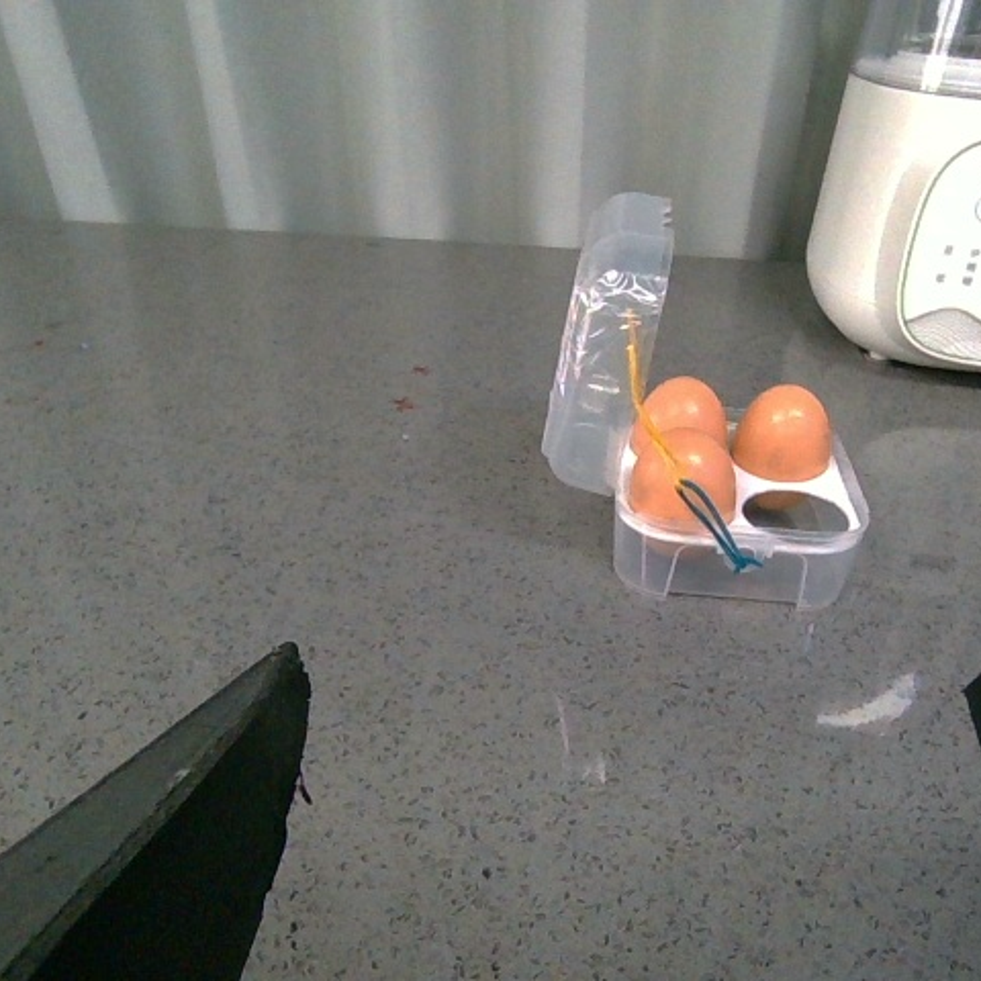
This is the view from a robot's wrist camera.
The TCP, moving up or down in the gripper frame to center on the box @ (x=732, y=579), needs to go 11.4cm down.
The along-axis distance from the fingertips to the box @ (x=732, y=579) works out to 18.0cm.
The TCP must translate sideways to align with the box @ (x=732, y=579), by 5.5cm right.
